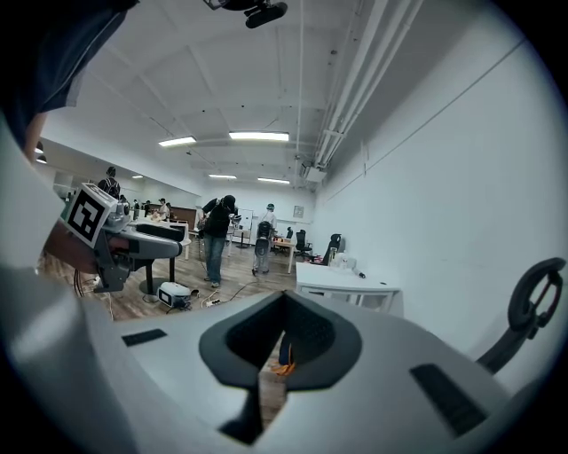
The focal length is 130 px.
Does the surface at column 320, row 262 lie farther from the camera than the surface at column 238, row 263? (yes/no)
no
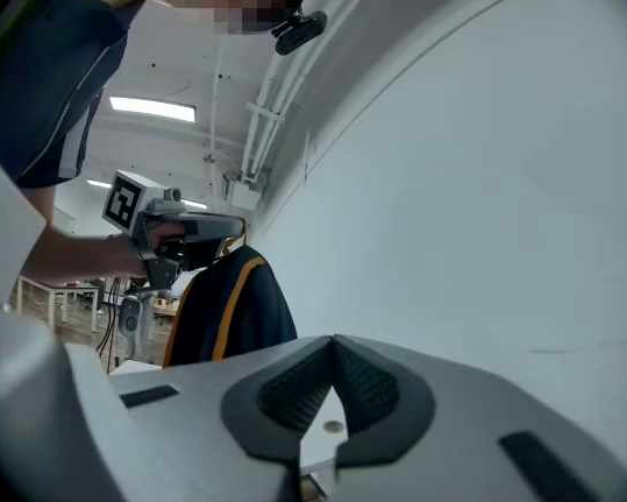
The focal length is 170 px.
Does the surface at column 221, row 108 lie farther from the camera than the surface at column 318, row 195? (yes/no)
yes
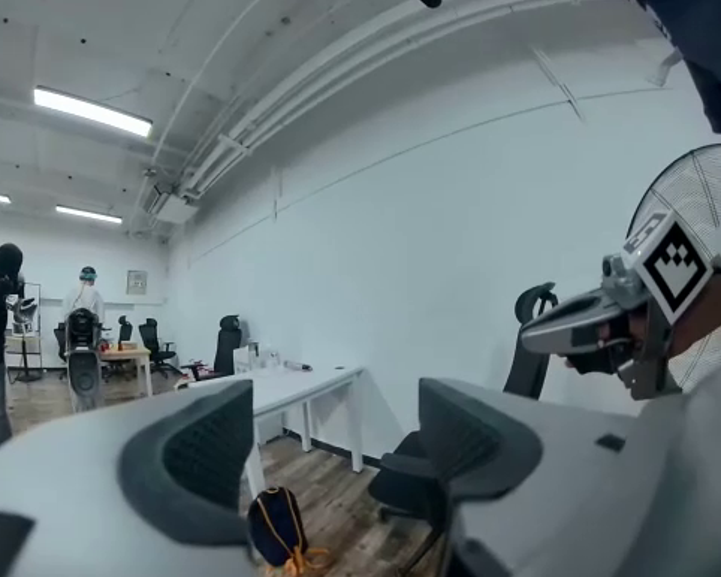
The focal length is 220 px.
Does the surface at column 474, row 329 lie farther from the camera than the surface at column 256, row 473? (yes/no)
yes
